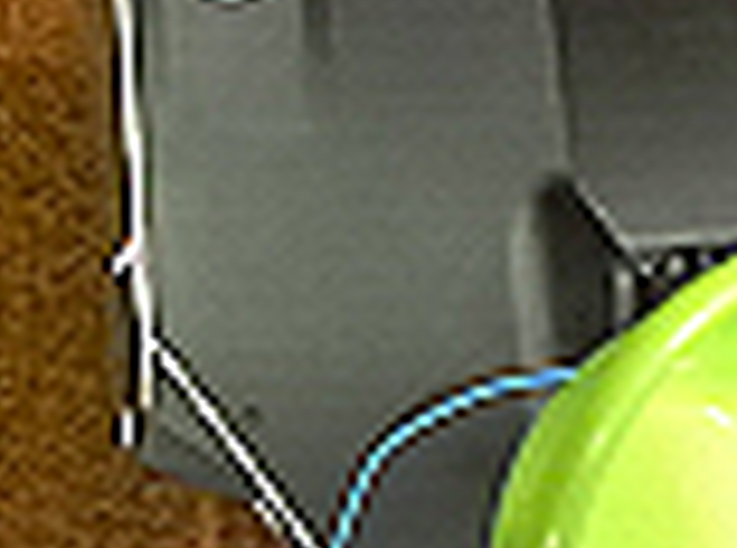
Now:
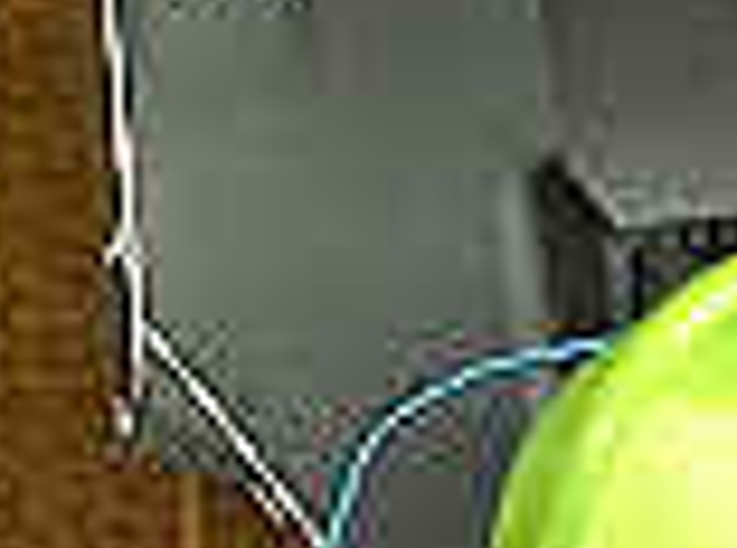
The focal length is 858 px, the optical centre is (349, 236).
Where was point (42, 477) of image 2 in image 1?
out of view
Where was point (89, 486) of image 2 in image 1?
out of view
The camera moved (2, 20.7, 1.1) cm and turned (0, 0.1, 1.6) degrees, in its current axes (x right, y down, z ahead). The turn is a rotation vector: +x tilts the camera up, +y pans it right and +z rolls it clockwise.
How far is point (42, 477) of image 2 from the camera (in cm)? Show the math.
Match in image 1: out of view, so can't triangulate
Estimated depth ≈ 68.0 cm
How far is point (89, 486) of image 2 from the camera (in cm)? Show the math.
Match in image 1: out of view, so can't triangulate
Estimated depth ≈ 68.7 cm
